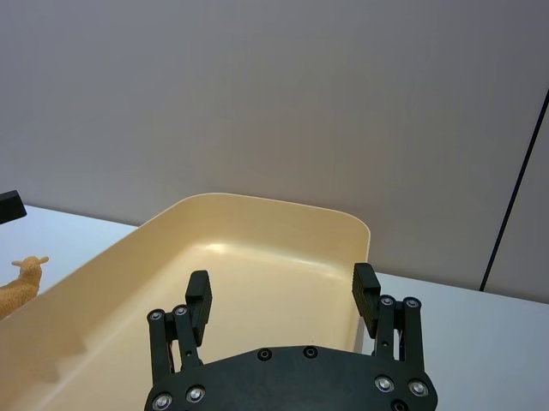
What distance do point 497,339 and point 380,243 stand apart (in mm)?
158

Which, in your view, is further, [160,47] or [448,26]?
[160,47]

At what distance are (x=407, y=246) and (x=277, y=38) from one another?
0.29m

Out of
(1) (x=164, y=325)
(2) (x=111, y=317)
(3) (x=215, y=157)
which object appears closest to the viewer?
(1) (x=164, y=325)

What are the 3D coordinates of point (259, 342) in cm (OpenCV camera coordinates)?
(-1.4, 13.9, 34.2)

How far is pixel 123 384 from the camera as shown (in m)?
0.30

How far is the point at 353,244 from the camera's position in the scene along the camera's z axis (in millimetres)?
408

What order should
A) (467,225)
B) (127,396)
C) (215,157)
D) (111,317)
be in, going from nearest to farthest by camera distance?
1. (127,396)
2. (111,317)
3. (467,225)
4. (215,157)

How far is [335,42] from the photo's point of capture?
1.127 feet

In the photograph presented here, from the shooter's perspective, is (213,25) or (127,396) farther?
(213,25)

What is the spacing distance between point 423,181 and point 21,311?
15.81 inches

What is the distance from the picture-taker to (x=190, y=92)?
16.48 inches

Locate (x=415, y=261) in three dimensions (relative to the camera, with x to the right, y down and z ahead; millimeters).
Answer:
(182, 71, 430)

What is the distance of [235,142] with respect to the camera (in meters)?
0.43

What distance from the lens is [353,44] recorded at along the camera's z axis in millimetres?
339

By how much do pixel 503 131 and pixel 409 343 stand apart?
294 millimetres

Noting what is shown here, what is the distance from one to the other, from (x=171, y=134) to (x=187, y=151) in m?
0.03

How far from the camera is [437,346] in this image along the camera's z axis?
339 mm

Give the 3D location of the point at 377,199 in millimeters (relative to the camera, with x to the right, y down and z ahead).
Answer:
(126, -8, 408)

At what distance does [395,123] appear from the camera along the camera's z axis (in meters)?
0.36

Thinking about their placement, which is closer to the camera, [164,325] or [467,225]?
[164,325]

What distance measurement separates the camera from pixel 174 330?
5.93 inches

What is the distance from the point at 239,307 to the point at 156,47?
1.066ft
